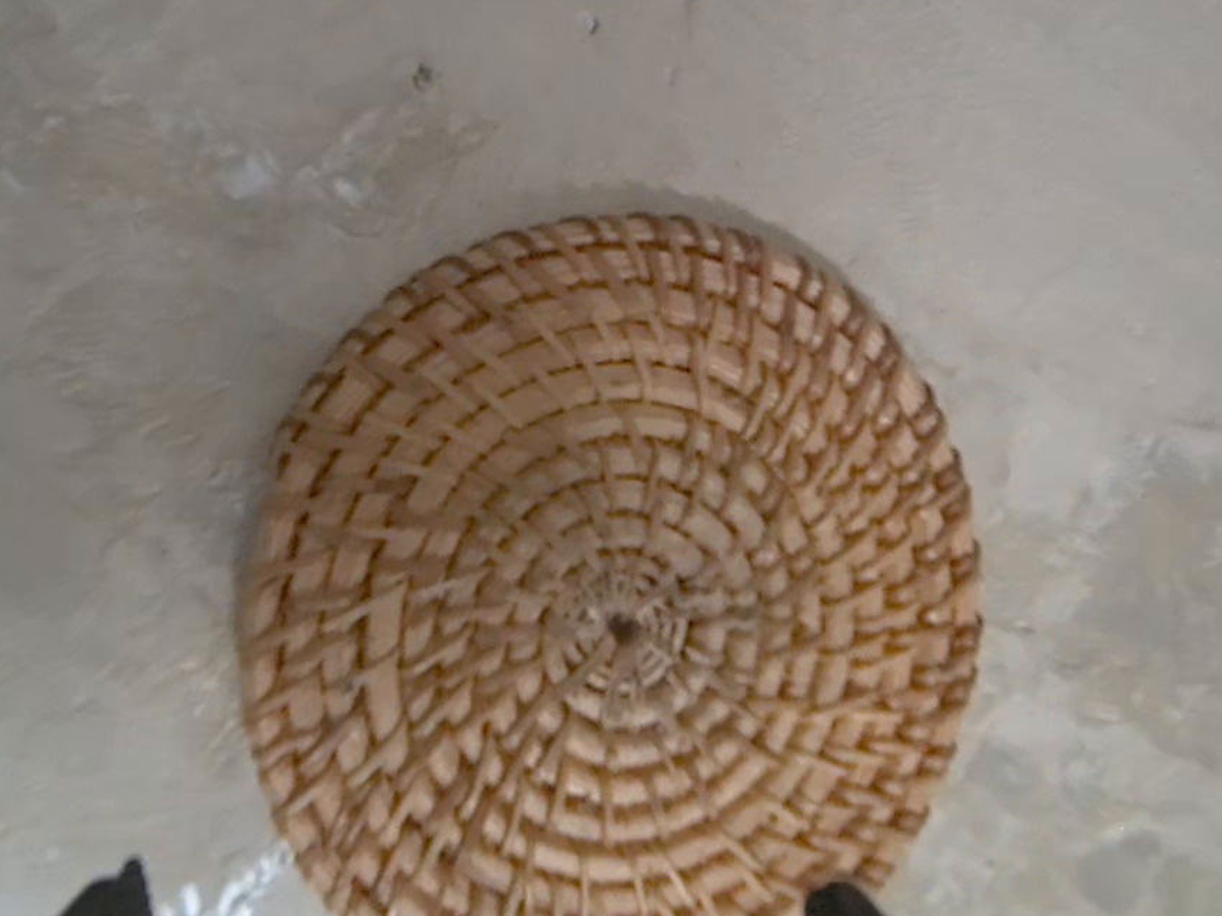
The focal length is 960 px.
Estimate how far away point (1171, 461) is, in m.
0.152
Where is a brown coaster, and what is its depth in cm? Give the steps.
Position in the image: (608, 590)
Edge pixels: (241, 640), (976, 609)
Apparent size = √((976 − 241)² + (640 − 609)²) = 736 px
Physical size ≈ 10.5 cm
Distance = focal length × physical size ÷ apparent size = 960 × 10.5 ÷ 736 = 13.7 cm
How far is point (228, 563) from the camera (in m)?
0.129
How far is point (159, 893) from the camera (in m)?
0.128
